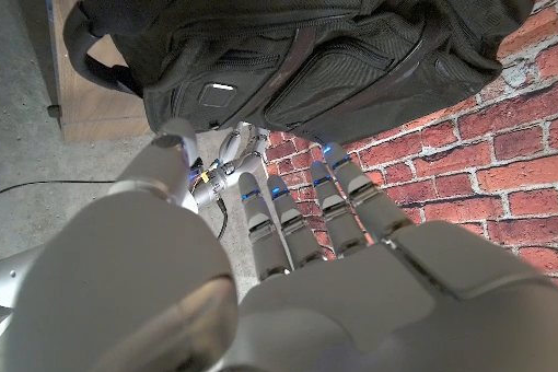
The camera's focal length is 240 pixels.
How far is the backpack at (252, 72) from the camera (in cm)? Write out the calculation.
True size ≈ 45.5 cm
Edge pixels: (79, 72), (499, 72)
Size in the image = 499 − 79 = 420 px
Distance = focal length × true size / size in the image = 240 × 45.5 / 420 = 26.0 cm
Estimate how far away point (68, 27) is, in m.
0.195
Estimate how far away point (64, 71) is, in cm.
38.1
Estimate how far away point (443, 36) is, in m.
0.248
